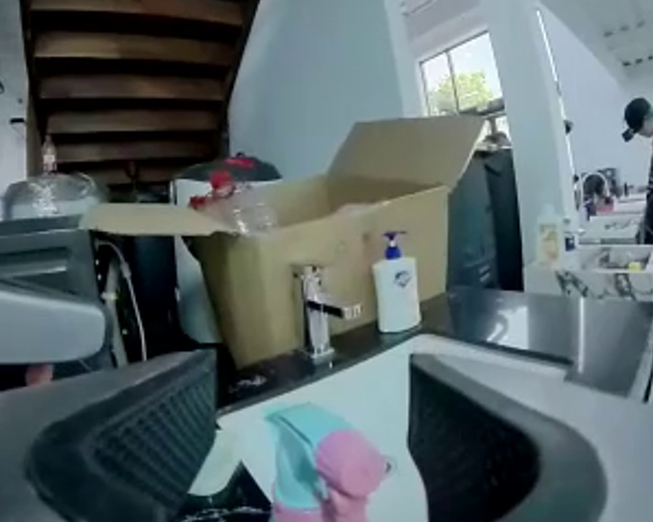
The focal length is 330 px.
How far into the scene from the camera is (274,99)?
1.634 meters

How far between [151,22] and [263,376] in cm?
176.9

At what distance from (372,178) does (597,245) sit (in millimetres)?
1092

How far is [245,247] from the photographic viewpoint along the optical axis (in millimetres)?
574

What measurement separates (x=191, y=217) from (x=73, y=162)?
6.015 ft

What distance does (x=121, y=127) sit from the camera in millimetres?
1712

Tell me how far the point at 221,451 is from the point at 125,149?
2164mm

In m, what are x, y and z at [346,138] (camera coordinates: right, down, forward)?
(0.078, -0.458, 1.185)

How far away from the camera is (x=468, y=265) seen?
137.4 cm

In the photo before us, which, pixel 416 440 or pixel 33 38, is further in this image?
pixel 33 38

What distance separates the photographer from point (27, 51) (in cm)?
104.7

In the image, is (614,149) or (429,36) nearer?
(614,149)

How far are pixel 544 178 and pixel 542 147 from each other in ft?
0.487

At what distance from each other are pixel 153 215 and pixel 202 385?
587 millimetres

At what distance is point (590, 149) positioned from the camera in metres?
3.340

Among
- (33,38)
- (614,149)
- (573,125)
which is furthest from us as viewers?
(573,125)

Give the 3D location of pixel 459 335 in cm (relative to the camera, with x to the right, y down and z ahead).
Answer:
(25.0, 14.5, 61.5)

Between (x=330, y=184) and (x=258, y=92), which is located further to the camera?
(x=258, y=92)

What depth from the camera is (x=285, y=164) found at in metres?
1.685

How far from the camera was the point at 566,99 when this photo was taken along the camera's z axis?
333.1 cm

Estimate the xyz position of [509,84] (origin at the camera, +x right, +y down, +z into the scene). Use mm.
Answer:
(955, -857, 1401)

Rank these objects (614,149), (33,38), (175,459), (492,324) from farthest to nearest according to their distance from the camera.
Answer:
(614,149), (33,38), (492,324), (175,459)

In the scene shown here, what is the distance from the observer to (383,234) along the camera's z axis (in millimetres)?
689
